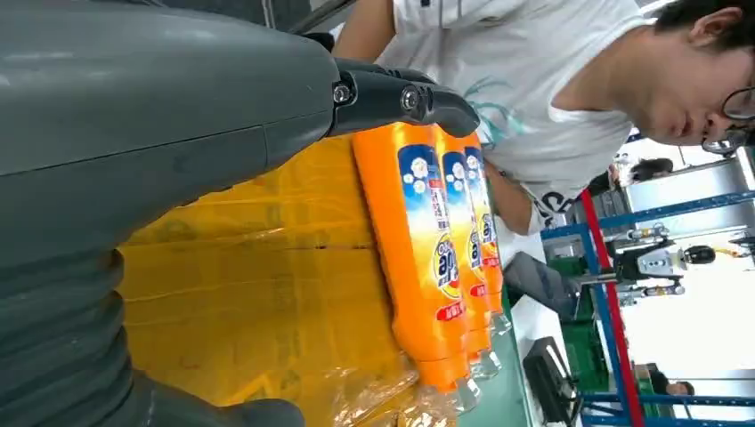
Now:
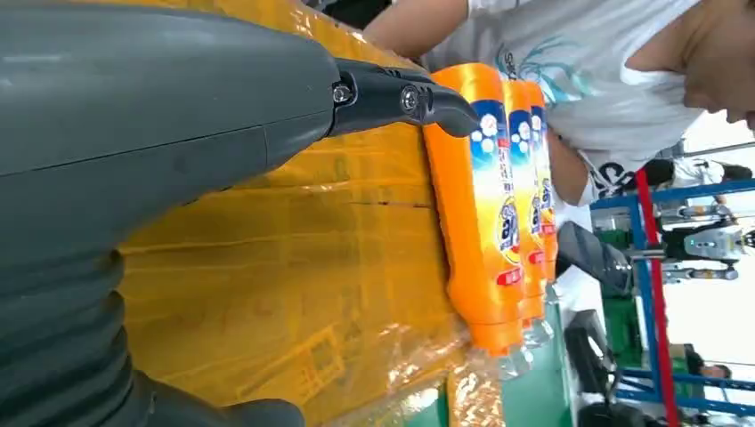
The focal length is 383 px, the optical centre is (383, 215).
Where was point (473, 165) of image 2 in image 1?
[406, 206]
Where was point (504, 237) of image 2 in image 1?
[441, 273]
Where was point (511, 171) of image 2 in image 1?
[445, 209]
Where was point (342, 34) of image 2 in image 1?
hidden
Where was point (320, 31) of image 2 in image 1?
hidden
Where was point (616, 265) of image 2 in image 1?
[565, 292]
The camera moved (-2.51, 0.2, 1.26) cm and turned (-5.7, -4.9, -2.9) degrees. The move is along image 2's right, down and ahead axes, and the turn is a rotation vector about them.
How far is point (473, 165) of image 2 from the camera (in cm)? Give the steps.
Same point in image 1: (406, 206)
Lens distortion: small
With the camera's turn undone = (406, 206) rotated by (5.7, 4.9, 2.9) degrees = (441, 169)
Disparity in x = 441 - 473 = -32 px
Pixels from centre = 441 - 383 = 58 px
Depth = (focal length · move right - pixels from centre · move ahead) / disparity = (383 · (-2.51) - 58 · 1.26) / (-32) = (-961.33 - 73.08) / (-32) = -1034.41 / (-32) = 32.3 cm
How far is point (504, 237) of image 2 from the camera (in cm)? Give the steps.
Same point in image 1: (441, 273)
Lens distortion: small
With the camera's turn undone = (441, 273) rotated by (5.7, 4.9, 2.9) degrees = (472, 239)
Disparity in x = 472 - 504 = -32 px
Pixels from centre = 472 - 383 = 89 px
Depth = (focal length · move right - pixels from centre · move ahead) / disparity = (383 · (-2.51) - 89 · 1.26) / (-32) = (-961.33 - 112.14) / (-32) = -1073.47 / (-32) = 33.5 cm
